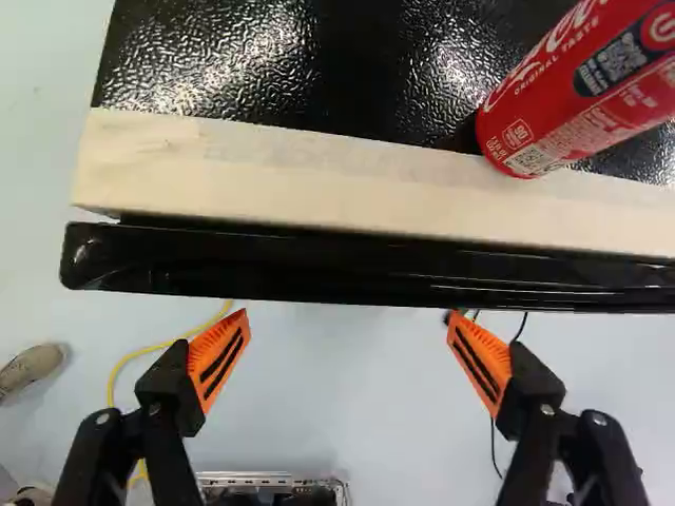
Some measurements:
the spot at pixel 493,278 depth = 15.1 cm.
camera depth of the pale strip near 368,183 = 13.7 cm.
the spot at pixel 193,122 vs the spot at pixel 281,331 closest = The spot at pixel 193,122.
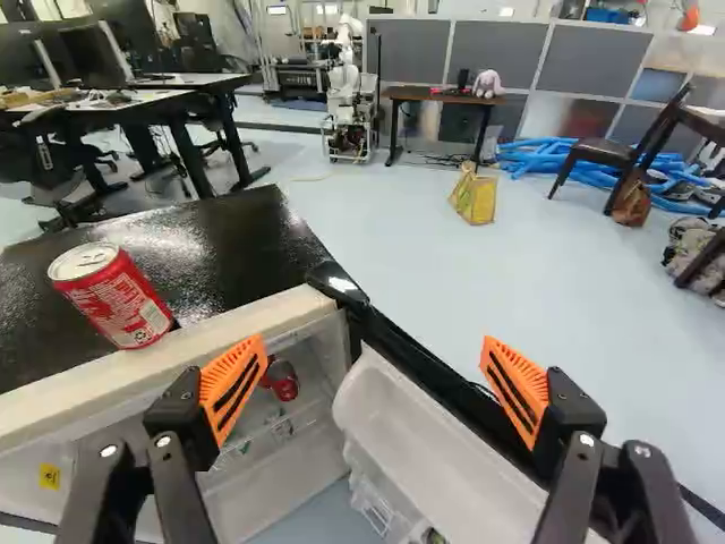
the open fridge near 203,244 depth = 43.2 cm.
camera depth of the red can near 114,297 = 24.1 cm.
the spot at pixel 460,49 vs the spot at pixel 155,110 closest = The spot at pixel 155,110.
